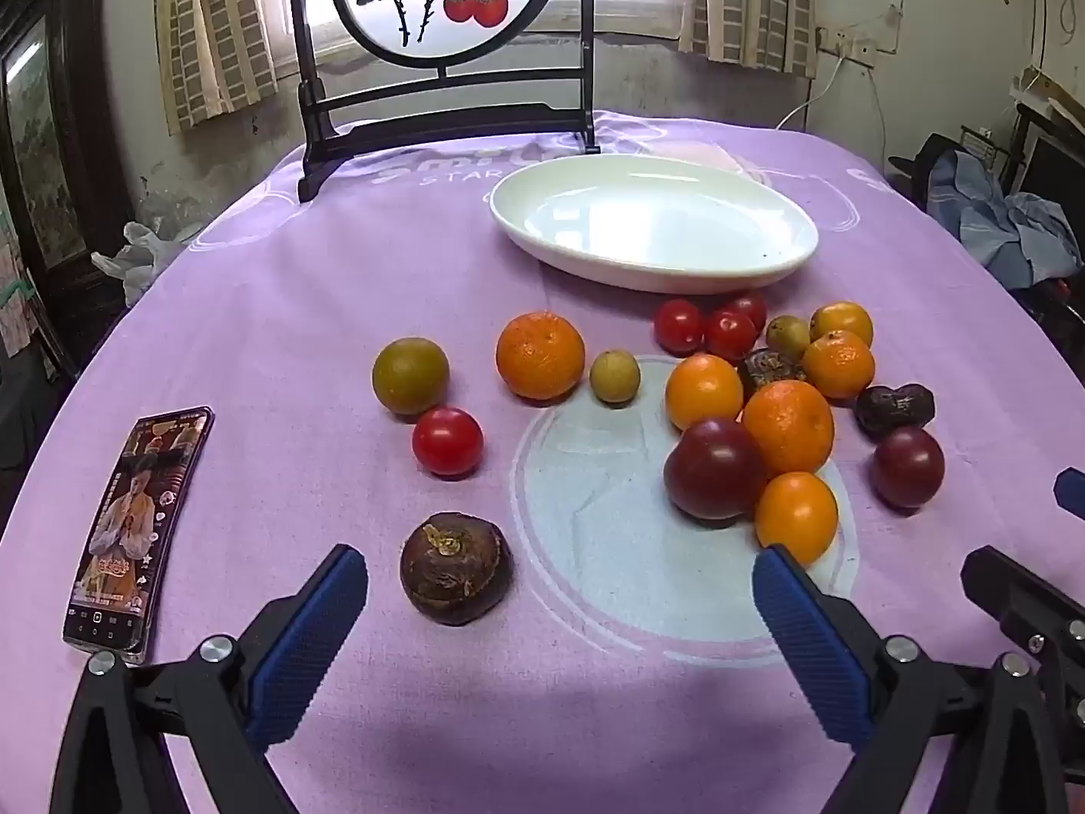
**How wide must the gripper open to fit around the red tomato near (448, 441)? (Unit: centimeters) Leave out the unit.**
3.0

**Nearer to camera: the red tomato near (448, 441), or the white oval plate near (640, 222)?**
red tomato

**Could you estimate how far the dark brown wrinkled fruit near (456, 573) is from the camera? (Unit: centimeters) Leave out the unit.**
15.3

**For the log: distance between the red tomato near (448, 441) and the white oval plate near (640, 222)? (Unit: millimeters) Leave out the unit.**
265

